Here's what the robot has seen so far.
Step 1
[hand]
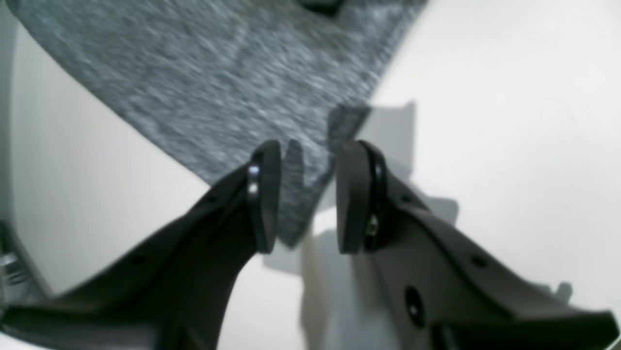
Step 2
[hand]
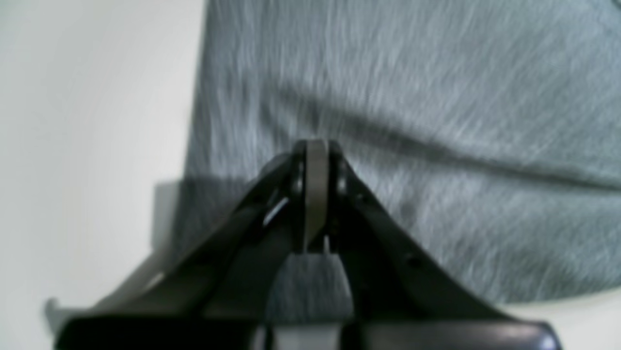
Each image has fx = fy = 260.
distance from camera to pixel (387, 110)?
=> 0.154 m
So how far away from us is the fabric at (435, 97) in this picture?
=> 0.160 m
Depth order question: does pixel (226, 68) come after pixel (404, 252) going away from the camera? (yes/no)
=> yes
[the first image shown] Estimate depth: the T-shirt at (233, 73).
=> 0.151 m
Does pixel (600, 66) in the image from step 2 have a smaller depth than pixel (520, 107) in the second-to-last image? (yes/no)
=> no
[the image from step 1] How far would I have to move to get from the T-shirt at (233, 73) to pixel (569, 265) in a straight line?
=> 0.179 m
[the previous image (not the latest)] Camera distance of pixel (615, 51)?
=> 0.081 m
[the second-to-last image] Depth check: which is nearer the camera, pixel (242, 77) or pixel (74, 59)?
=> pixel (242, 77)
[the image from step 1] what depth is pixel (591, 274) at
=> 0.096 m
